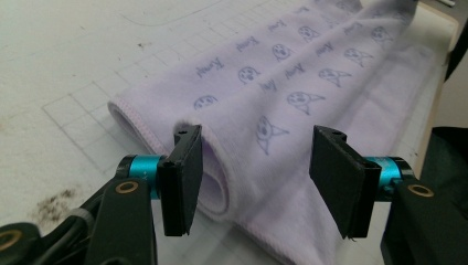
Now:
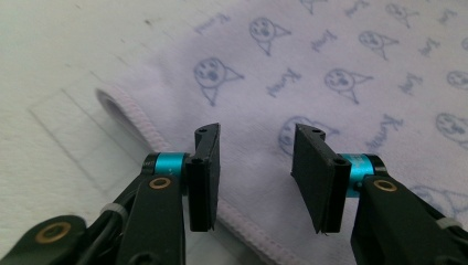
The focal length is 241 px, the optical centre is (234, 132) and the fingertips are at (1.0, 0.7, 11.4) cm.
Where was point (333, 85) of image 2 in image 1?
[293, 102]
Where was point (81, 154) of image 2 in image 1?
[84, 143]
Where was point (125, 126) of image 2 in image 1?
[122, 125]
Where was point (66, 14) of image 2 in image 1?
[73, 33]
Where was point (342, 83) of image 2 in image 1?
[300, 100]
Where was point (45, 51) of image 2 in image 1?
[55, 62]
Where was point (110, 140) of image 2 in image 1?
[108, 135]
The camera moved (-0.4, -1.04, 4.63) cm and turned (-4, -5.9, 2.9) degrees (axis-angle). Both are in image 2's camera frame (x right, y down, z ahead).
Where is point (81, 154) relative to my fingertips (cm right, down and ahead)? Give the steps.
Same point in image 1: (84, 143)
Lens distortion: small
Corrected for the turn = (84, 143) rotated by (4, 5.9, -2.9) degrees = (117, 133)
Disparity in x = 117 - 81 = 36 px
Pixels from centre = 117 - 234 = -117 px
Depth = (focal length × move right - pixels from centre × move ahead) / disparity = (241 × (-0.4) - (-117) × 4.63) / 36 = (-96.4 - (-541.71)) / 36 = 445.31 / 36 = 12.4 cm
Right of the camera = (x - centre x) × depth / focal length = (81 - 234) × 12.4 / 241 = -7.9 cm
Down from the camera = (y - centre y) × depth / focal length = (154 - 132) × 12.4 / 241 = 1.1 cm
From the fingertips = (right, down, depth) - fingertips = (-7.9, 1.1, 12.4) - (1.0, 0.7, 11.4) = (-8.9, 0.4, 1.0) cm
Between the fingers? no
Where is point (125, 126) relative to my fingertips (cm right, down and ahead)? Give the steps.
Same point in image 1: (122, 125)
Lens distortion: small
Corrected for the turn = (122, 125) rotated by (4, 5.9, -2.9) degrees = (150, 114)
Disparity in x = 150 - 125 = 25 px
Pixels from centre = 150 - 234 = -84 px
Depth = (focal length × move right - pixels from centre × move ahead) / disparity = (241 × (-0.4) - (-84) × 4.63) / 25 = (-96.4 - (-388.92)) / 25 = 292.52 / 25 = 11.7 cm
Right of the camera = (x - centre x) × depth / focal length = (125 - 234) × 11.7 / 241 = -5.3 cm
Down from the camera = (y - centre y) × depth / focal length = (126 - 132) × 11.7 / 241 = -0.3 cm
From the fingertips = (right, down, depth) - fingertips = (-5.3, -0.3, 11.7) - (1.0, 0.7, 11.4) = (-6.3, -1.0, 0.3) cm
Between the fingers? no
